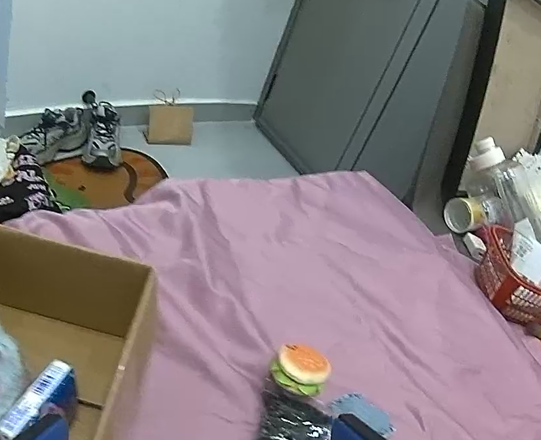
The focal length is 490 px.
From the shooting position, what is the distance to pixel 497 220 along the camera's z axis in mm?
819

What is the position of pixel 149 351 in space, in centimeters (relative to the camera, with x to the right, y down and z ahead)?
(-9.4, 10.2, 36.1)

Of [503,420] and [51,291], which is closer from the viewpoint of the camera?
[51,291]

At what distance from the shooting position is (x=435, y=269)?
0.63 m

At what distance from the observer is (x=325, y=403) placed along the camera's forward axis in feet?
1.38

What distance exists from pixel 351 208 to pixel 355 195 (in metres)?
0.04

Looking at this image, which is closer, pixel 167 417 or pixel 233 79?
pixel 167 417

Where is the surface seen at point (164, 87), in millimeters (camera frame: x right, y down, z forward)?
(-332, -438, 1524)

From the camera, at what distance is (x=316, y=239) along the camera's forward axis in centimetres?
59.5

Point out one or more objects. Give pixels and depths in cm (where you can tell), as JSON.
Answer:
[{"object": "cardboard box", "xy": [135, 327]}, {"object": "blue-and-white packet", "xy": [37, 399], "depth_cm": 27.0}, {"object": "burger toy", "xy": [302, 370], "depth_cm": 39.1}, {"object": "red basket", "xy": [528, 288], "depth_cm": 61.1}, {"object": "pink bedsheet", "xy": [338, 275], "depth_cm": 56.0}]

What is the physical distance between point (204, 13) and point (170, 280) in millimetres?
1176

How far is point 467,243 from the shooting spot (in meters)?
0.80

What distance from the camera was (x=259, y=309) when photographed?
0.48 metres

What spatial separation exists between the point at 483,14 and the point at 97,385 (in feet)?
2.57

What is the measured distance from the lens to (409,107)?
1283 millimetres

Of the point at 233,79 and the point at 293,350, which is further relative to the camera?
the point at 233,79

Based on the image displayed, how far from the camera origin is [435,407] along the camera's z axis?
458 millimetres

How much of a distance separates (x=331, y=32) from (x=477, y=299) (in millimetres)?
1102
